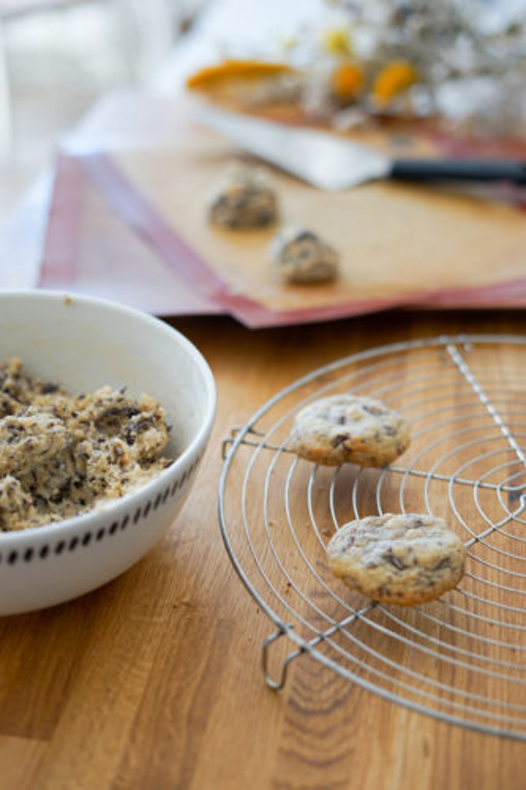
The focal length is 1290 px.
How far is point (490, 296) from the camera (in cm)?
72.0
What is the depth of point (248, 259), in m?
0.76
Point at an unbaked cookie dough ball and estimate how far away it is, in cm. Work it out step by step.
Location: (244, 201)
Endpoints: (207, 212), (274, 191)
Size in pixels = sqrt((274 - 207)**2 + (212 - 191)**2) = 70 px
Real size ~ 4.3 cm
Distance = focal length * real size / size in pixels = 1290 * 4.3 / 70 = 79.2 cm
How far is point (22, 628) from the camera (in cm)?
52.7
